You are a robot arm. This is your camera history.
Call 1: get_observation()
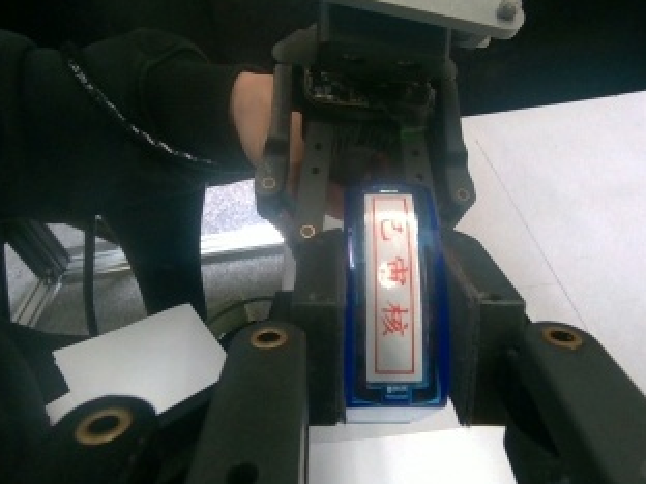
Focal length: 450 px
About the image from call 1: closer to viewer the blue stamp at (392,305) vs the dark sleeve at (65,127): the blue stamp
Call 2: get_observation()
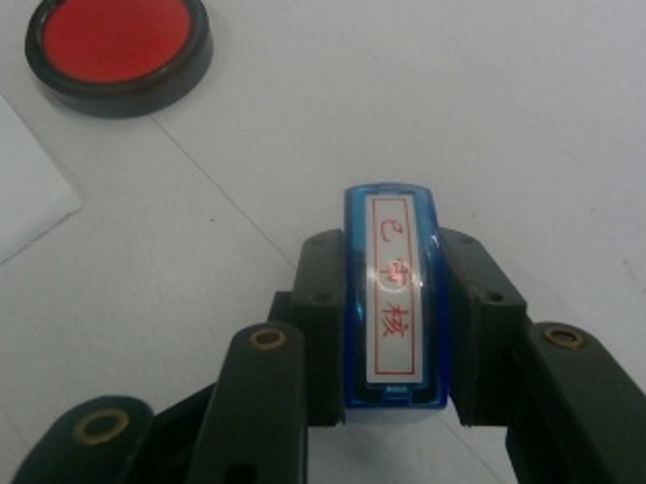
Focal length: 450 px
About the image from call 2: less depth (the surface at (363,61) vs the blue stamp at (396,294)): the blue stamp at (396,294)
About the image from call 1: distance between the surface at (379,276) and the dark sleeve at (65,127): 27 centimetres
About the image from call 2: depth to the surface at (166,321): 15 centimetres
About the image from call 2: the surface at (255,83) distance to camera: 18 centimetres
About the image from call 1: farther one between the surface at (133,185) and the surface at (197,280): the surface at (197,280)
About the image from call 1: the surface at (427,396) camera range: 8 centimetres
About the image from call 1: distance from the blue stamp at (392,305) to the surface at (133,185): 26 centimetres
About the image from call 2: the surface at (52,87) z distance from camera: 17 centimetres
